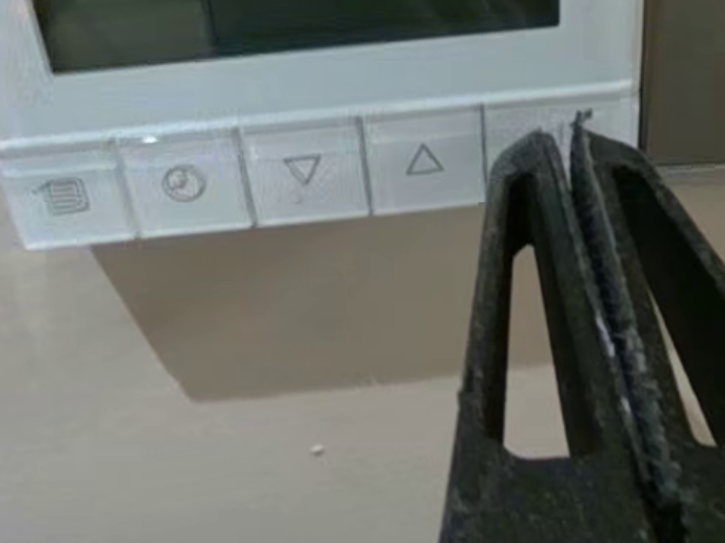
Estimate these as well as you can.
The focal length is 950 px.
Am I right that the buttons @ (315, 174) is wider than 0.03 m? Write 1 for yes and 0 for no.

0

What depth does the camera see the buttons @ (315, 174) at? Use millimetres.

124 mm

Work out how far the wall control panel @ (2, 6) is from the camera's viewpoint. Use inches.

4 in

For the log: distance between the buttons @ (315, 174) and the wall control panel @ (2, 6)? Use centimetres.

4 cm

